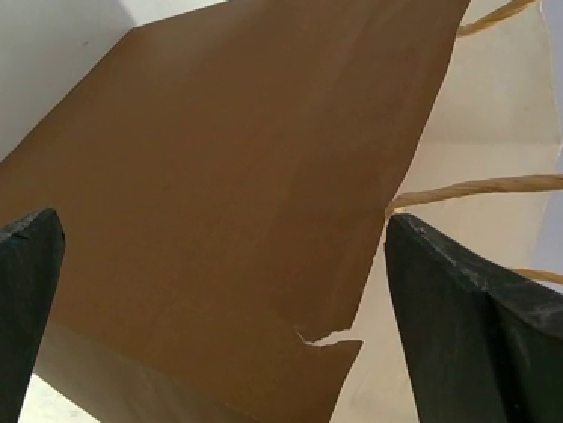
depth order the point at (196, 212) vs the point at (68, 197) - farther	The point at (68, 197)
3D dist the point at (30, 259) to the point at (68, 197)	16.4 centimeters
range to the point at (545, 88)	27.6 centimeters
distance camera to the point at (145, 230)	23.8 centimeters
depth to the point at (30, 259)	12.9 centimeters
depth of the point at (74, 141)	32.3 centimeters
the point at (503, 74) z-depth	27.5 centimeters
